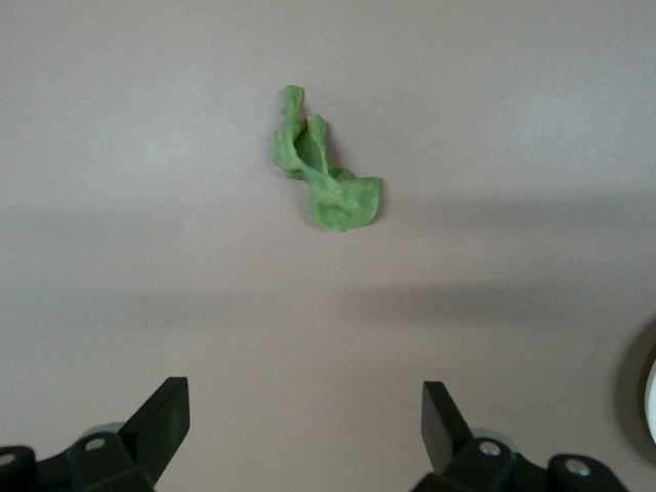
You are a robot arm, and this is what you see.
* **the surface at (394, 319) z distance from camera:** 38 cm
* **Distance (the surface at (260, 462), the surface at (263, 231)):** 25 cm
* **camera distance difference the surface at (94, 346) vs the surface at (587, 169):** 6 cm
